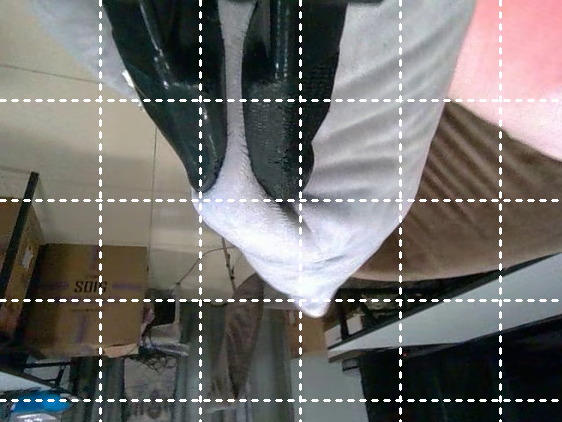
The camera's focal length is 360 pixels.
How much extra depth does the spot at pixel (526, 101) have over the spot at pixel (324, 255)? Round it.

approx. 11 inches

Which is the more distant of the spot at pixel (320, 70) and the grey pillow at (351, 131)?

the grey pillow at (351, 131)

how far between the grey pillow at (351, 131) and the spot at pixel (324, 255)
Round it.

approx. 2 inches

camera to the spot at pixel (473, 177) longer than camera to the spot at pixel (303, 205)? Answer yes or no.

yes

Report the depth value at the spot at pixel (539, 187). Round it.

approx. 22 inches

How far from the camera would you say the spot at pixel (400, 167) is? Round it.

approx. 6 inches

